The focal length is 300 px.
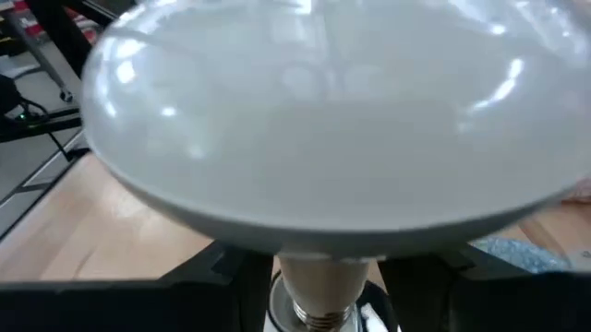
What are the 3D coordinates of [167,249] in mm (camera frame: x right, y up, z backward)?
(-118, -78, -275)

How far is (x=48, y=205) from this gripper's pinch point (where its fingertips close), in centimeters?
42.2

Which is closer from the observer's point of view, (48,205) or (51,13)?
(48,205)

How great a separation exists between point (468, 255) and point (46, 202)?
1.569 feet

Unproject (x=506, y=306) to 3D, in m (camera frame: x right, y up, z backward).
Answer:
(0.033, -0.022, -0.046)

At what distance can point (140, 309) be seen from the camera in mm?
35

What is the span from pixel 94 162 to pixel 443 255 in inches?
19.64

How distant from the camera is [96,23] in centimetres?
46.3

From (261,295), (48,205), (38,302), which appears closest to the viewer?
(38,302)

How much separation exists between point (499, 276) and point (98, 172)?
1.552ft

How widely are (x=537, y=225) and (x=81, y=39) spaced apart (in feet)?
2.06

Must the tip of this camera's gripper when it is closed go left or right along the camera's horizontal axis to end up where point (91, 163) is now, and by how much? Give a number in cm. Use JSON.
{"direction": "left", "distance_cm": 31.0}

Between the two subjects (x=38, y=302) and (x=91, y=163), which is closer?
(x=38, y=302)

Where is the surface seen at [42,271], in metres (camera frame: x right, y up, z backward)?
(-0.245, -0.103, -0.288)

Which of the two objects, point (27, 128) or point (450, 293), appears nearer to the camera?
point (450, 293)

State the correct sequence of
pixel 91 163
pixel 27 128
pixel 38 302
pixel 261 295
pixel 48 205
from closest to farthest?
pixel 38 302
pixel 261 295
pixel 48 205
pixel 91 163
pixel 27 128

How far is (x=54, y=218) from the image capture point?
35.2cm

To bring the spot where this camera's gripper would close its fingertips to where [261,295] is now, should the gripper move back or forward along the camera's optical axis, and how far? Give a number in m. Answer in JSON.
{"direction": "back", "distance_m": 0.029}

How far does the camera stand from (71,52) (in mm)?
475

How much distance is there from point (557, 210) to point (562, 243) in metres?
0.03

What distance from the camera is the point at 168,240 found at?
0.28 metres

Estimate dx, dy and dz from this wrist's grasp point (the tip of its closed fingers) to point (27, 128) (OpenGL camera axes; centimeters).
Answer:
(-52.9, 8.9, -46.6)

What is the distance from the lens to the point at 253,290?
0.07 metres

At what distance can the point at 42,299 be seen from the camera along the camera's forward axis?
3.4 centimetres

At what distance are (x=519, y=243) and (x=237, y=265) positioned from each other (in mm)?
176

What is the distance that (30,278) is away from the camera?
0.28 m

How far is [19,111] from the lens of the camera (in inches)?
23.22
